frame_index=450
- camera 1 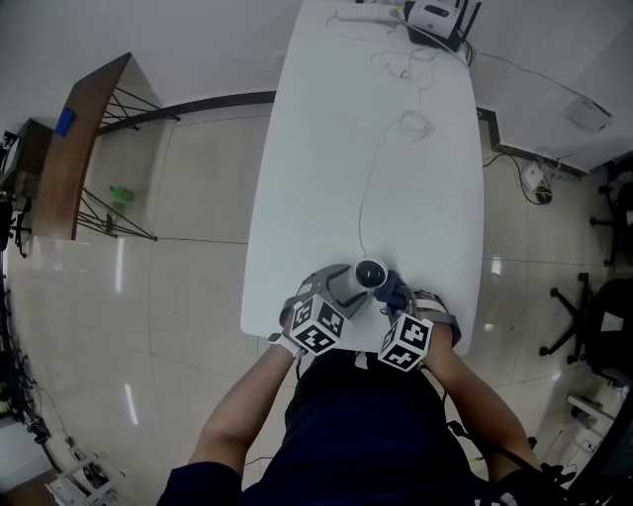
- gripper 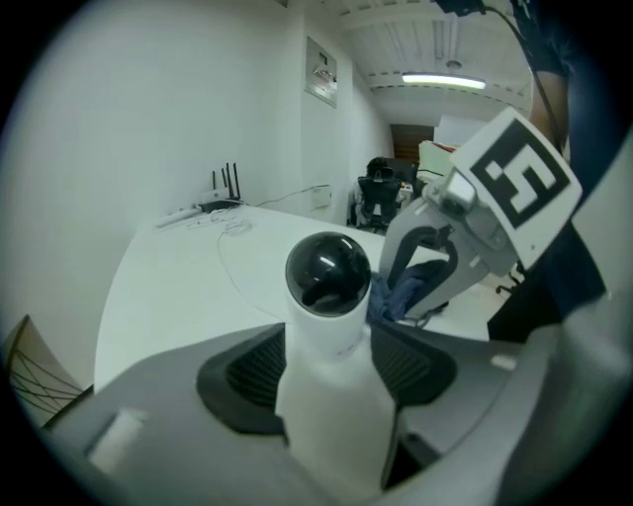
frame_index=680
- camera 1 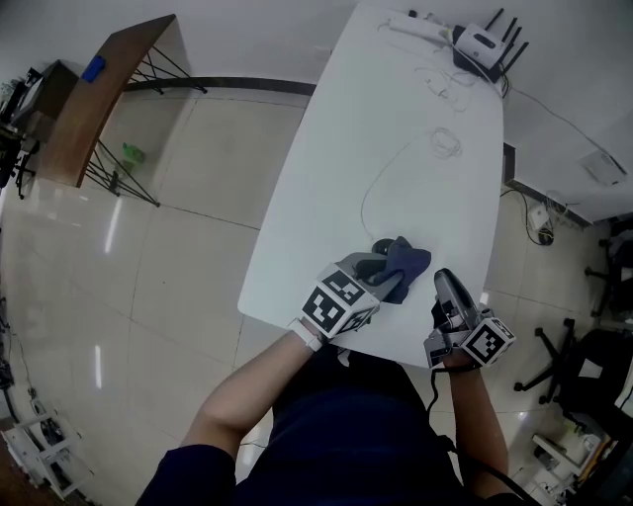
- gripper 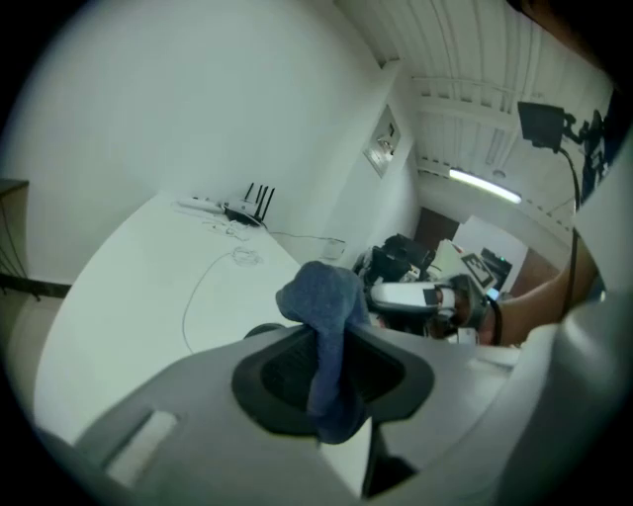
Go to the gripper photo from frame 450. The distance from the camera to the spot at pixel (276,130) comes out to 96.6 cm.
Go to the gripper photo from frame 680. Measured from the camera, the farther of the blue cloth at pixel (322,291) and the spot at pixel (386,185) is the spot at pixel (386,185).
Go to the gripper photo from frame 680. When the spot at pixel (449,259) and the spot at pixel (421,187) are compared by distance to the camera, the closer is the spot at pixel (449,259).
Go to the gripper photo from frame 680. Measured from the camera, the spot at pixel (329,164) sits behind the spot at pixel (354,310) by 107.8 cm.
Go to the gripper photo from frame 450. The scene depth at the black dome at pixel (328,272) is 7.4 cm.
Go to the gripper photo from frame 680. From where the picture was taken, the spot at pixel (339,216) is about 127.2 cm away.
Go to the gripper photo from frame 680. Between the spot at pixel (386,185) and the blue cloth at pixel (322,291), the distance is 181.7 cm.
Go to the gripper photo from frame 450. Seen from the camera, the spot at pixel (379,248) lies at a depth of 31.6 cm.
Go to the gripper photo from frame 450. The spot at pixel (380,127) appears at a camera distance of 266.9 cm.
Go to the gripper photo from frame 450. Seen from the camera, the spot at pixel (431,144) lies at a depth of 80.3 cm.
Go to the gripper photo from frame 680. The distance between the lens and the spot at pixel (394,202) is 234.8 cm.
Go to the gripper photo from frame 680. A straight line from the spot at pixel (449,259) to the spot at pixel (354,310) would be 123.2 cm long.
